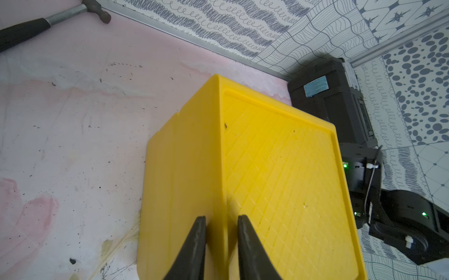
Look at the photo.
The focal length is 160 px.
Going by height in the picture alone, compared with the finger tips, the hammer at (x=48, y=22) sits higher.
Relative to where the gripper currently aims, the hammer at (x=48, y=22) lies 10.2 inches to the left and 5.0 inches up.
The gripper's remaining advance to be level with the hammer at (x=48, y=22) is 8.6 inches.
